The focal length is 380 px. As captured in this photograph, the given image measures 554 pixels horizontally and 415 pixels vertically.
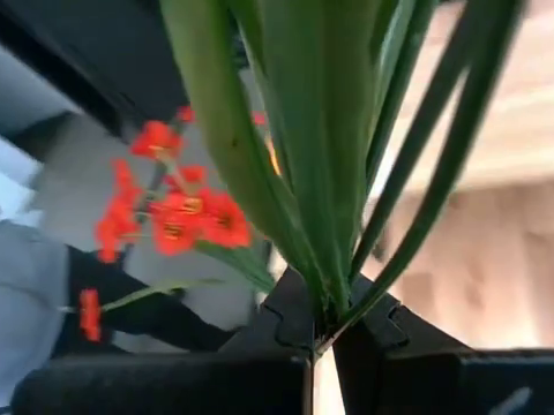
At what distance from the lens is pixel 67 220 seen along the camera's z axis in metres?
2.563

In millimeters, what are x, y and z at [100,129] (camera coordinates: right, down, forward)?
(-1449, -643, 3114)

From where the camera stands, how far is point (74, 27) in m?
2.113

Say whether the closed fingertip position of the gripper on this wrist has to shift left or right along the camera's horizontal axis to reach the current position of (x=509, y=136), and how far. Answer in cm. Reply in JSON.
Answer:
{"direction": "right", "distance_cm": 18.6}

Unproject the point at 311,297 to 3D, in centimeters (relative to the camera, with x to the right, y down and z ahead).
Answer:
(0.7, 1.9, 7.9)

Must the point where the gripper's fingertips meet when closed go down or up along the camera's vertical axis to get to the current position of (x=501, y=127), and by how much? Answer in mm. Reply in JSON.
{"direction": "up", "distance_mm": 90}

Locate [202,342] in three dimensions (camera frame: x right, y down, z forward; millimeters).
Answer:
(-250, 458, 1265)

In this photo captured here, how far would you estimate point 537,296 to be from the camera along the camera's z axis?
361 millimetres

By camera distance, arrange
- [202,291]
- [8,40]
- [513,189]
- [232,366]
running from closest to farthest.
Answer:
[232,366]
[513,189]
[202,291]
[8,40]

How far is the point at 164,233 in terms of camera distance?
0.273m

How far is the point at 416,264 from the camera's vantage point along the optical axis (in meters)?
0.442

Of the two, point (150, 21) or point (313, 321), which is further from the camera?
point (150, 21)

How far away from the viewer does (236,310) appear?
1526mm

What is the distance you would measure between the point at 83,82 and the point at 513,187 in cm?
280.2

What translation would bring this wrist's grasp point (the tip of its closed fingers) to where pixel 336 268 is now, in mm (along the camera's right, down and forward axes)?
(-1, -5, -27)

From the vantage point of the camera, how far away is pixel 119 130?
9.399 feet

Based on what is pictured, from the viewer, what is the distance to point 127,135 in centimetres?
284.5

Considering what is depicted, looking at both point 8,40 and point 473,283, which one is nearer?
point 473,283

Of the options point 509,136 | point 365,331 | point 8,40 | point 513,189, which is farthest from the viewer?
point 8,40

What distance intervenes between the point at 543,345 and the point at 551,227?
0.420ft

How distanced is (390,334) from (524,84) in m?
0.369

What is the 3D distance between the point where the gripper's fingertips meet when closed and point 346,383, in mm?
36

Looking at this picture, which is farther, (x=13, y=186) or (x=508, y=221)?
(x=13, y=186)

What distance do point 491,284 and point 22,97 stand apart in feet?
12.807

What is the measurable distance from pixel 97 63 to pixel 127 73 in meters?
0.180

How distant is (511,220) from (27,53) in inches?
110.30

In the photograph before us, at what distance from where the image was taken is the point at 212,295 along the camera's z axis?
5.341 ft
